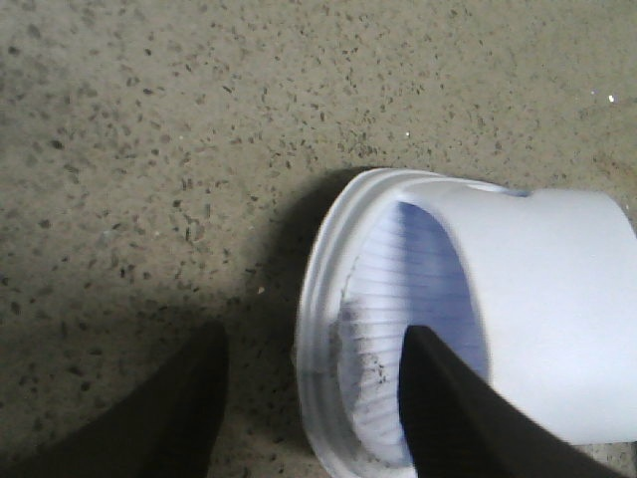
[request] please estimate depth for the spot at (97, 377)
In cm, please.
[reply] approximately 11.5 cm
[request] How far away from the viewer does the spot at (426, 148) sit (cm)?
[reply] approximately 20.4 cm
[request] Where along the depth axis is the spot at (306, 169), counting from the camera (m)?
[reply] approximately 0.163 m
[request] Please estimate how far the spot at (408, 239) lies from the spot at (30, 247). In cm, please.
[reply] approximately 10.1 cm
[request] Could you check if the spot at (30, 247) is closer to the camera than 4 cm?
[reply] no
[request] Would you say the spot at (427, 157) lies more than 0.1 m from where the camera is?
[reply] yes
